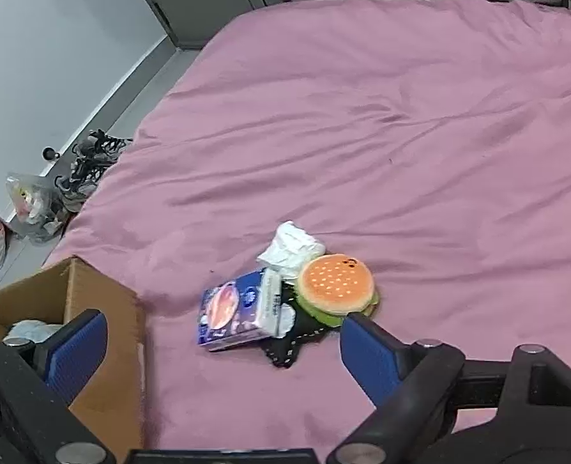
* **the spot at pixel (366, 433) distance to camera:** 2.6 inches
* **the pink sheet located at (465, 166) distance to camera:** 14.9 inches
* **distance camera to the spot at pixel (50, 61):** 51.4 inches
